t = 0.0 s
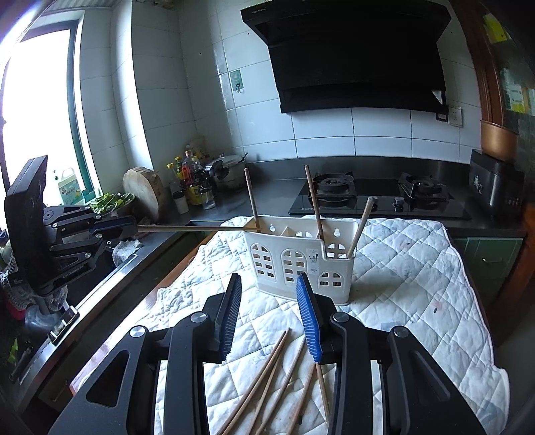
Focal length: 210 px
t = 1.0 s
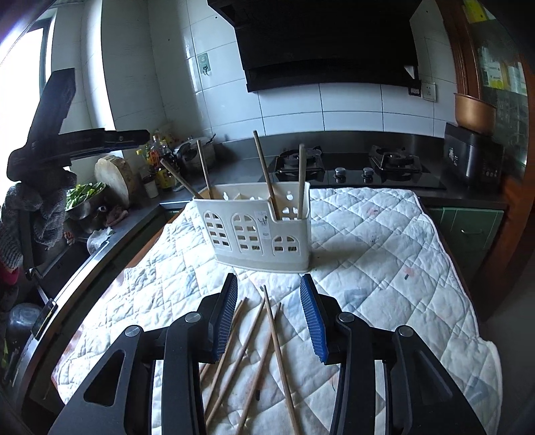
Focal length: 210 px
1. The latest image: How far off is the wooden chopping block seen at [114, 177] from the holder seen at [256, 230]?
About 33.7 in.
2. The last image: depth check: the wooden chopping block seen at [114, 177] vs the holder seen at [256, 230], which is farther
That's the wooden chopping block.
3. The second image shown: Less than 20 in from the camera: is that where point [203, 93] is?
Nope.
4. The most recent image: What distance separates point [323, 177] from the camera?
It's about 29.7 in away.
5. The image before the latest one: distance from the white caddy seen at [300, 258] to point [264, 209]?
roughly 21.6 in
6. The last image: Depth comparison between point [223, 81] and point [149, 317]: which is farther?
It would be point [223, 81].
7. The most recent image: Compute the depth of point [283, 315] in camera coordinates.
Approximately 11.4 in.
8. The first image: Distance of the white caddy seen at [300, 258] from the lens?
The depth is 12.7 in.
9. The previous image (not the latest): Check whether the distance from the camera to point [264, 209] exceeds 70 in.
Nope.
